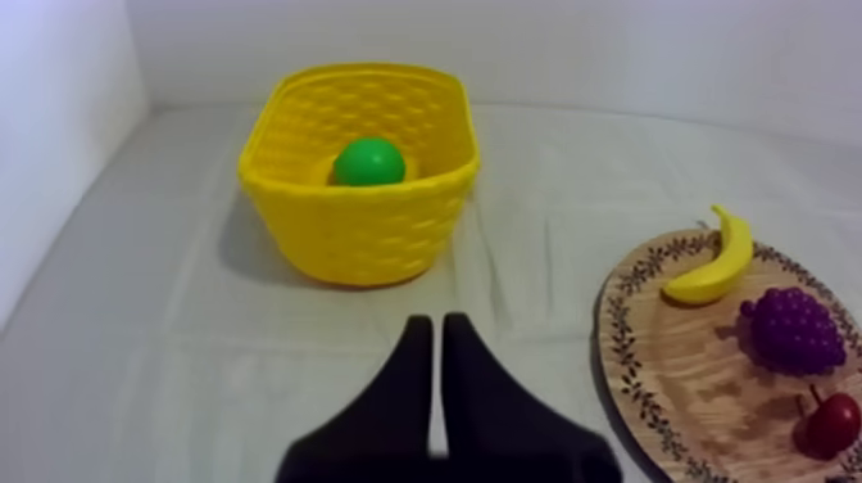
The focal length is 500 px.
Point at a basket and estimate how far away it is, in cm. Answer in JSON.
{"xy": [361, 235], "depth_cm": 38.0}
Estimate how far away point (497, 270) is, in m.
0.47
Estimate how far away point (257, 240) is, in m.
0.48
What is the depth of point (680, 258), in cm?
45.3
